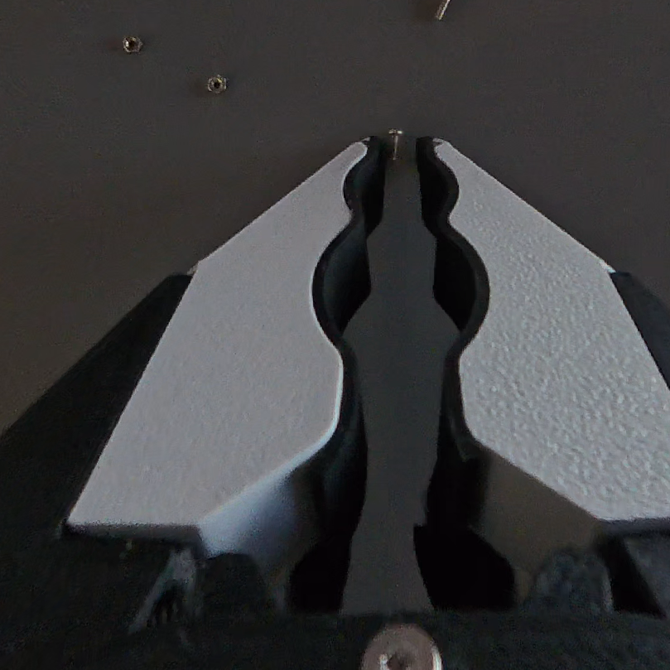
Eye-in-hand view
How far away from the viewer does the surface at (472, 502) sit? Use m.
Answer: 0.077 m
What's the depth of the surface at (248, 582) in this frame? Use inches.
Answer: 2.6 in
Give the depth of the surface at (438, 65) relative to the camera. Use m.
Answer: 0.147 m
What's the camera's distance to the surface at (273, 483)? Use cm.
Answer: 7.3 cm
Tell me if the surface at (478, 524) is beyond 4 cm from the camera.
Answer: yes
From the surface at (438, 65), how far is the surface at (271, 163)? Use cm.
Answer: 4.6 cm
